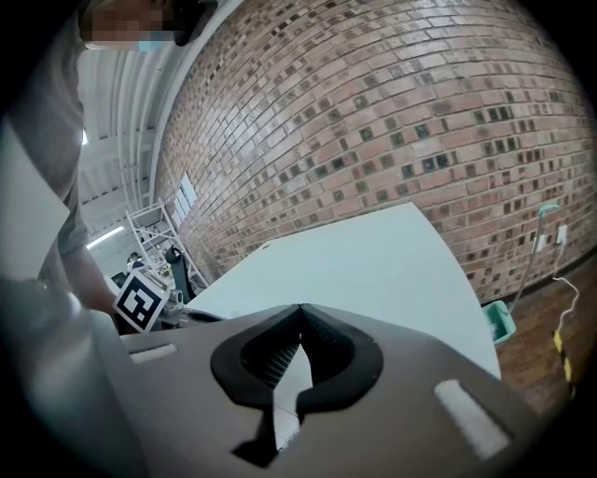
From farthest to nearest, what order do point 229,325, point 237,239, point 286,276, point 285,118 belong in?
point 237,239 > point 285,118 > point 286,276 > point 229,325

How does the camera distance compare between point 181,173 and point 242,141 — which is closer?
point 242,141

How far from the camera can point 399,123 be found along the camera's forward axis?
341mm

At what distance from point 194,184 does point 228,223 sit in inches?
21.05

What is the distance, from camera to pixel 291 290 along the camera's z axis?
31.4cm

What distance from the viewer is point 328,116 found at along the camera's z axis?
435mm

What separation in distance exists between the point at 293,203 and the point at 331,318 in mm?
645

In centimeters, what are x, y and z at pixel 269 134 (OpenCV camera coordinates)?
(-14.4, -48.2, 57.5)

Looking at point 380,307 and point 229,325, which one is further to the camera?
point 380,307

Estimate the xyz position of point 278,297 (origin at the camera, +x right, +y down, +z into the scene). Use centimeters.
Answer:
(-4.9, 14.2, 31.1)

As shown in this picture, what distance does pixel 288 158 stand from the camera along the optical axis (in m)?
0.589

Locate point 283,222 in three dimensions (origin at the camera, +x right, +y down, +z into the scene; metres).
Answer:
(-0.091, -0.077, 0.771)

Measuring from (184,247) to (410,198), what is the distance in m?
2.870

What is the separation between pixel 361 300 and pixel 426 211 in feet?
1.581

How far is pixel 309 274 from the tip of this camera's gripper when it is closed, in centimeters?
24.6

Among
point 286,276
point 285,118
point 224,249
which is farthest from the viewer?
point 224,249

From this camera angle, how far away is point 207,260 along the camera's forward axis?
1.638 meters

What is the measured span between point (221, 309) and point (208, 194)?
39.33 inches

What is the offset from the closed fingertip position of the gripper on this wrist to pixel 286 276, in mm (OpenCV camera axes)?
(-29, 60, 278)

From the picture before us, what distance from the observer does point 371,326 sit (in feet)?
0.223

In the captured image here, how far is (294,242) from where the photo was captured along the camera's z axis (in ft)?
2.076

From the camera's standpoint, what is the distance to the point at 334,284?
0.880 ft

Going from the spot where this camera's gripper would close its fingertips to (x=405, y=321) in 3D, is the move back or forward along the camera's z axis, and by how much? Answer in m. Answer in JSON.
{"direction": "forward", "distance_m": 0.024}

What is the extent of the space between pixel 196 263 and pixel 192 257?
130mm

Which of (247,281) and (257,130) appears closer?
(247,281)

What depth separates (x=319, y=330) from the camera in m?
0.080

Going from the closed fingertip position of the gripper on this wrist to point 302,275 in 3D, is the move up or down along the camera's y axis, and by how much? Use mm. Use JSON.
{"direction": "down", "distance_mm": 47}
